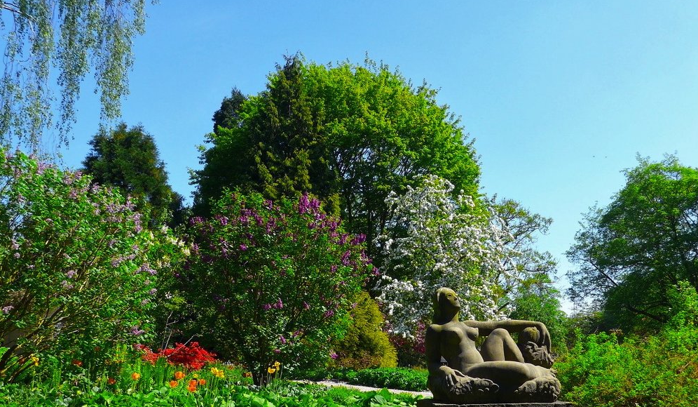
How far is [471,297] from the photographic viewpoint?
58.6 feet

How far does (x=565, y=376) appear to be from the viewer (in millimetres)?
6646

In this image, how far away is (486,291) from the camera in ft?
59.1

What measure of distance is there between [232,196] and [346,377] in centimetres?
601

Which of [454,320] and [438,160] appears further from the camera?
[438,160]

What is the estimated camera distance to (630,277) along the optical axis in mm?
25997

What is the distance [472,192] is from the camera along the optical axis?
23.7 m

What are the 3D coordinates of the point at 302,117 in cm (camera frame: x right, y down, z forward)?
(-188, -345, 2166)

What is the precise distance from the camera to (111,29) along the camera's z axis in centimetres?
883

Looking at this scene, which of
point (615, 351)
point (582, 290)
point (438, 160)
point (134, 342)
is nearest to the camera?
point (615, 351)

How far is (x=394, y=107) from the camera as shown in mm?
24372

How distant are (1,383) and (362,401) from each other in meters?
4.62

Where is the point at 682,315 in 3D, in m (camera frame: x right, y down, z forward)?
(5.97, 2.00, 9.50)

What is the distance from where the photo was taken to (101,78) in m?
8.69

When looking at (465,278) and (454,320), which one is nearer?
(454,320)

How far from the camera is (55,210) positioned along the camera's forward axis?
7103mm

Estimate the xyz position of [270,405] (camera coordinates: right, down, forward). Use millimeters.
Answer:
(-967, 2478, 6481)

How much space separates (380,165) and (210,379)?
16344 millimetres

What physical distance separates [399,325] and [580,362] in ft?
39.5

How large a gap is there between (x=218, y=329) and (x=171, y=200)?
15567 millimetres

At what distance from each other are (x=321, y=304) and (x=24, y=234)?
5.03 m

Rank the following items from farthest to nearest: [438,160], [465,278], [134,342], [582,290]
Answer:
[582,290] > [438,160] > [465,278] > [134,342]

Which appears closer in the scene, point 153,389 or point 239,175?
point 153,389
